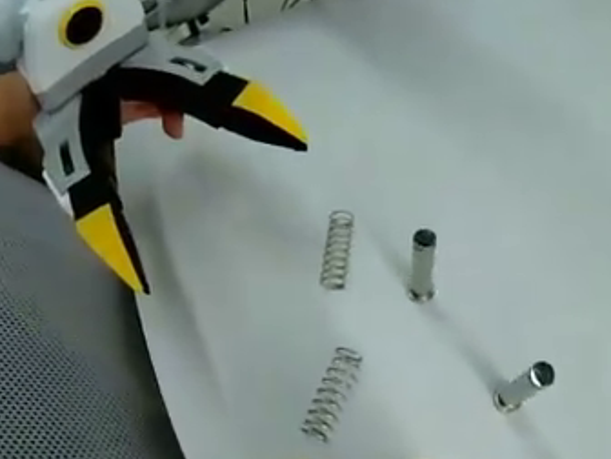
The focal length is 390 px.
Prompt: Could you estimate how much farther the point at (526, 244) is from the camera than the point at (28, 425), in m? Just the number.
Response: 0.064

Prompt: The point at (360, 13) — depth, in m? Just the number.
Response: 0.483

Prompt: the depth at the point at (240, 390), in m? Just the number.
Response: 0.211

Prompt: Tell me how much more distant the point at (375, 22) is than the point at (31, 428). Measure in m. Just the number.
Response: 0.294

